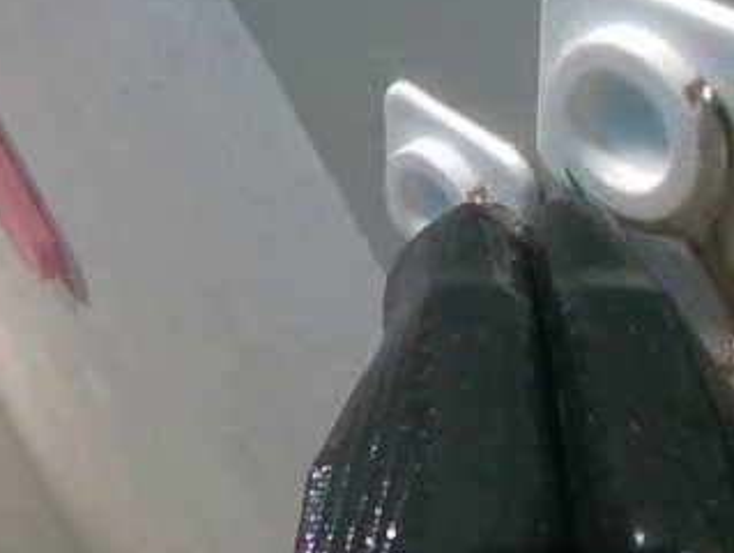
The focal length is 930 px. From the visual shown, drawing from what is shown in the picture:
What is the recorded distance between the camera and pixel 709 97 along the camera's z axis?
4.70 inches

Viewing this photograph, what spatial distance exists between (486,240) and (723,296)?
66mm

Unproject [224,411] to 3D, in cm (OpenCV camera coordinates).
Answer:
(-6.9, 6.5, 46.8)

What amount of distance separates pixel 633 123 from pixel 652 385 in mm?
75

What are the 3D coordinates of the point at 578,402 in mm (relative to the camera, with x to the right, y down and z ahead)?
(15, 9, 66)

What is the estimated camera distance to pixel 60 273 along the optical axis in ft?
2.049

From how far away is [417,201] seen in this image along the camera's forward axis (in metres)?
0.195

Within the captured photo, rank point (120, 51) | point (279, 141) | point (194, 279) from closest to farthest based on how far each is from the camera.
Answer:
point (279, 141)
point (120, 51)
point (194, 279)

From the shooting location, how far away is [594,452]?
0.206 feet

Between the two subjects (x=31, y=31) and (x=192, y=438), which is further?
(x=192, y=438)

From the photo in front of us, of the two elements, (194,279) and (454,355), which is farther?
(194,279)

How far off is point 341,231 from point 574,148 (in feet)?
0.396

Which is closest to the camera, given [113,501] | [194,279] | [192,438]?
[194,279]

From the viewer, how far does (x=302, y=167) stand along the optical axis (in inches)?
10.23

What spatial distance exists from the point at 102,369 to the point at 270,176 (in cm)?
43.6

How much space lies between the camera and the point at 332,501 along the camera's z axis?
63mm

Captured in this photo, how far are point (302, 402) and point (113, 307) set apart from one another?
23.7cm

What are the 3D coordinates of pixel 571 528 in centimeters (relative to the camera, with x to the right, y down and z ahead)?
(1.4, 1.7, 6.3)

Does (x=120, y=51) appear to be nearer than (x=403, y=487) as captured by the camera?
No

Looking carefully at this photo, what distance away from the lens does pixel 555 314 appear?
0.074m

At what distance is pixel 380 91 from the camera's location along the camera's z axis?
0.652 ft

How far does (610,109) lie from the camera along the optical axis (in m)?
0.134

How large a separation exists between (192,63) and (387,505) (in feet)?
0.819
